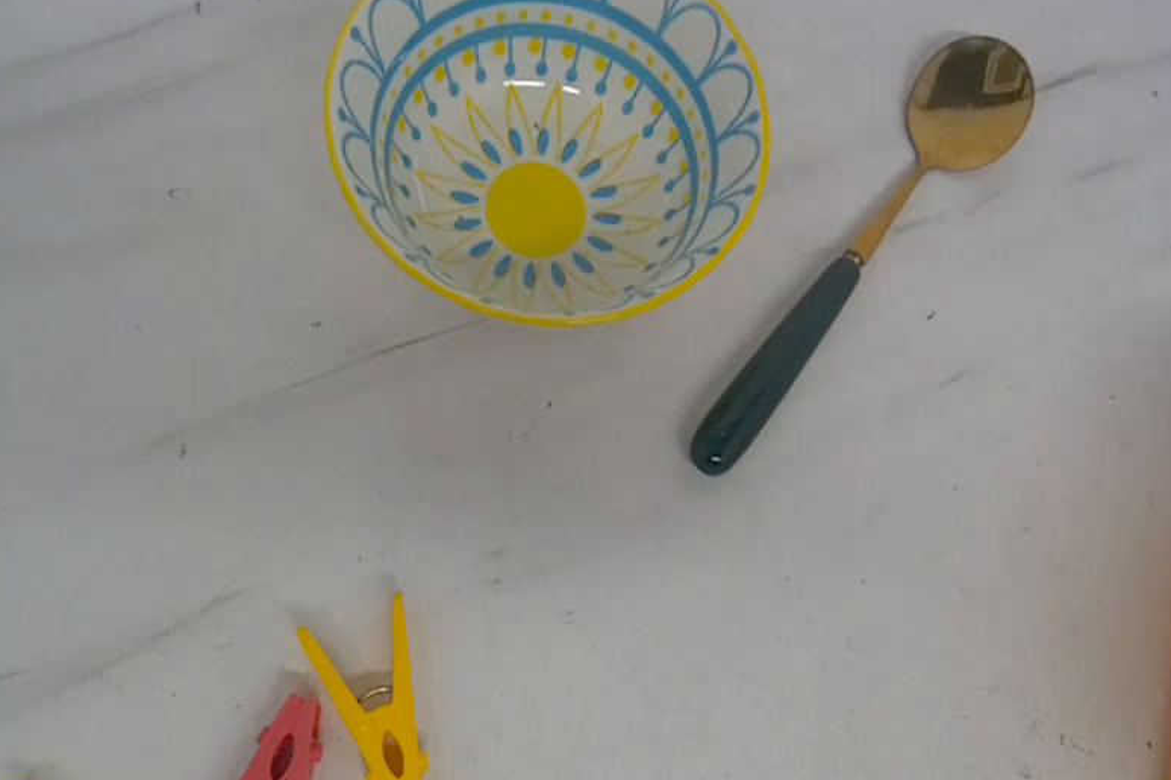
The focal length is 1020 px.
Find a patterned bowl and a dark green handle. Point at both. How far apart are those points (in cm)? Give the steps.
Patterned bowl: pixel (549, 90), depth ≈ 32.1 cm
Dark green handle: pixel (761, 386), depth ≈ 30.8 cm
Difference across the image ≈ 10.9 cm
Depth difference = 32.1 - 30.8 = 1.3 cm
Total distance = √(difference across the image² + depth difference²) = √(10.9² + 1.3²) = 11.0 cm
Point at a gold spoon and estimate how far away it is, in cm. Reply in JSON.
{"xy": [973, 96], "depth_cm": 33.4}
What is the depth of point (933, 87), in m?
0.34
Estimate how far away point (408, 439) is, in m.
0.30
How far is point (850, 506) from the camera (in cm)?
31.3
